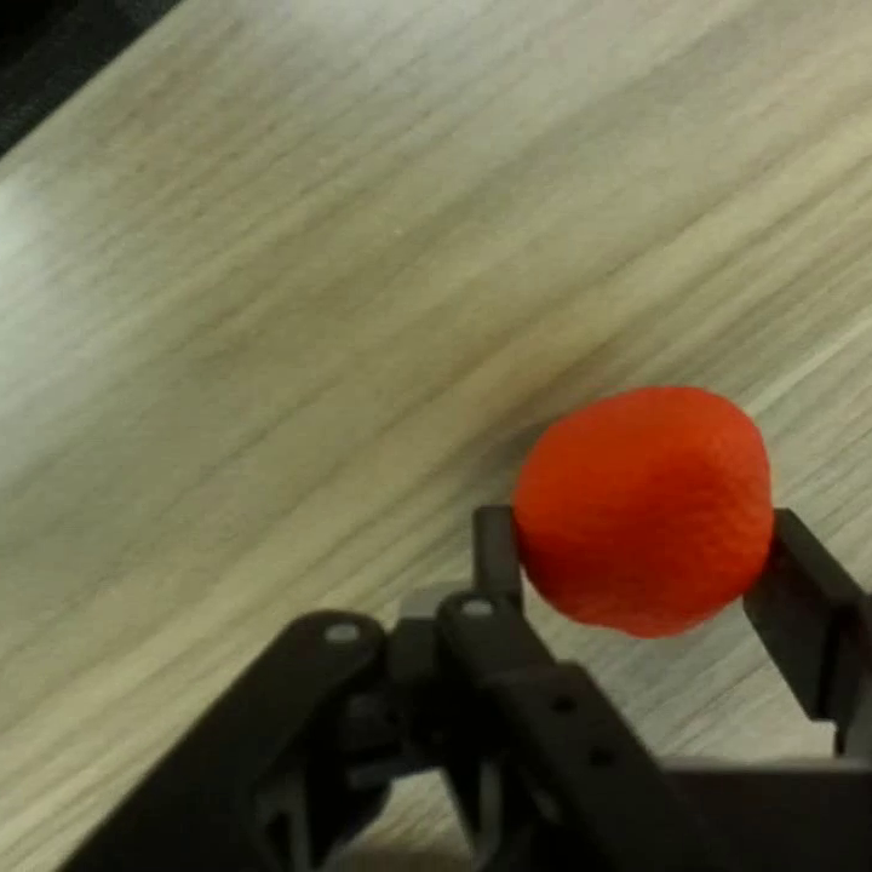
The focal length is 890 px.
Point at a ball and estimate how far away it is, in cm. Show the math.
Pixel: (646, 476)
Opposite edges: (518, 532), (770, 494)
Apparent size = sqrt((770 - 518)^2 + (532 - 494)^2) = 255 px
Actual size: about 4.4 cm
Distance from the camera = focal length * actual size / apparent size = 890 * 4.4 / 255 = 15.4 cm
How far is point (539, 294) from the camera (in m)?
0.18
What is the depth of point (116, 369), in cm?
16.8
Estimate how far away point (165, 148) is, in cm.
15.6
